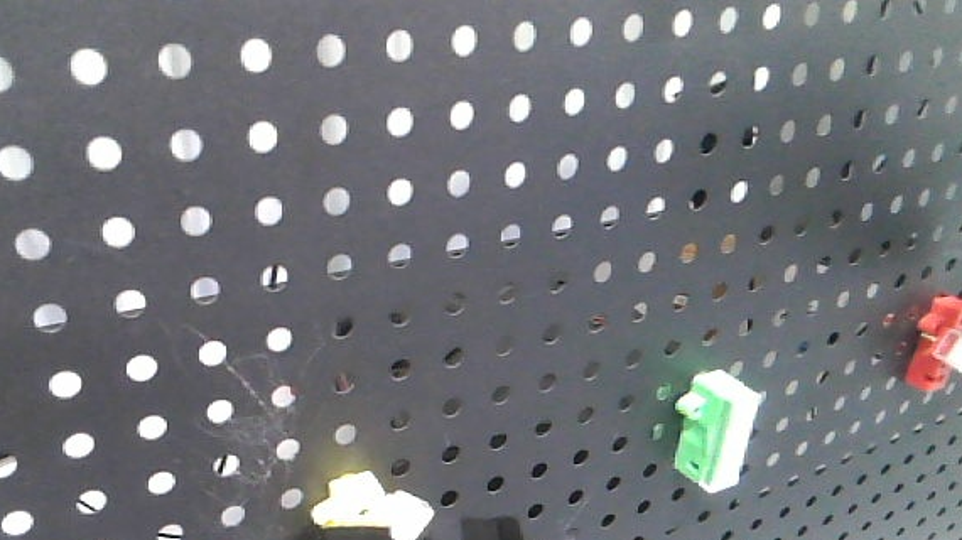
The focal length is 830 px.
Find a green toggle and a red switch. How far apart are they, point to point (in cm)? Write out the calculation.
Green toggle: pixel (716, 429), depth ≈ 25.7 cm
Red switch: pixel (939, 341), depth ≈ 30.8 cm
Gap in the image plane ≈ 10.5 cm
Depth gap = 30.8 - 25.7 = 5.1 cm
Distance = √(gap in the image plane² + depth gap²) = √(10.5² + 5.1²) = 11.7 cm
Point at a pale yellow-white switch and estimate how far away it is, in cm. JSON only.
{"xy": [370, 502], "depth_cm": 21.8}
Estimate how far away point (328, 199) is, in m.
0.188
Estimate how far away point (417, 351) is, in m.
0.217
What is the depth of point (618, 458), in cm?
27.2
